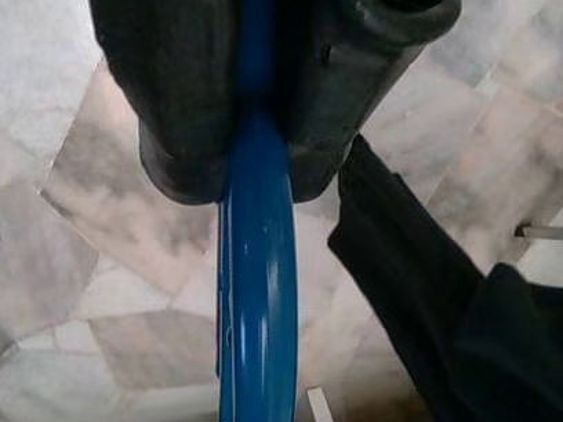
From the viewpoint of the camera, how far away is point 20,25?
2.256 ft

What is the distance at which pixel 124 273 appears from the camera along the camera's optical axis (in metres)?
0.976

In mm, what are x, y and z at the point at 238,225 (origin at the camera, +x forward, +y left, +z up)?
(71, 6, -2)

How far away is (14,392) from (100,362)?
0.196 m

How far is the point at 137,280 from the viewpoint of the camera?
0.992 meters

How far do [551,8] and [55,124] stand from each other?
76.3 cm

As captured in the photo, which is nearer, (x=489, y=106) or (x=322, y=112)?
(x=322, y=112)

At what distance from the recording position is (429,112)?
93.0cm

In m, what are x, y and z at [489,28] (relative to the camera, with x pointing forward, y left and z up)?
(0.864, -0.312, 0.277)

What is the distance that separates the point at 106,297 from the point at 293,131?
993 mm

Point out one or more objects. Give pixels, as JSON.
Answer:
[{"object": "blue hanger", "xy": [257, 342]}]

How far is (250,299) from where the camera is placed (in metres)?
0.072

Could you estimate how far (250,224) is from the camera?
0.071m

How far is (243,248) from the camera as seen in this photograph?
0.233 ft

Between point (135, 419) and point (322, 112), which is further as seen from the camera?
point (135, 419)

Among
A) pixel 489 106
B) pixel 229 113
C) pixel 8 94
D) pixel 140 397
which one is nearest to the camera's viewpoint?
pixel 229 113

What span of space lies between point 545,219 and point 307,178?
1.211 metres

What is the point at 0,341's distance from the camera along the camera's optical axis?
1.001m
